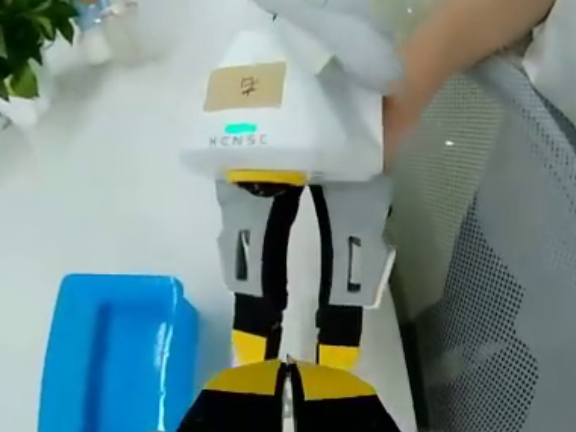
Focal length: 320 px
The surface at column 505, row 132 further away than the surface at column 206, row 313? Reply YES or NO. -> NO
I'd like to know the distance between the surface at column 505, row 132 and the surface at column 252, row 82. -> It's about 214 mm.
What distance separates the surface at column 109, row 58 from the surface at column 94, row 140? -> That's roughly 313 mm.
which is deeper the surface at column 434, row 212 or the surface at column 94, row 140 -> It's the surface at column 94, row 140.
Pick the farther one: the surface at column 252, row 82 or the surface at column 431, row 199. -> Probably the surface at column 431, row 199.
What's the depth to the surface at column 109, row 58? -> The depth is 583 mm.
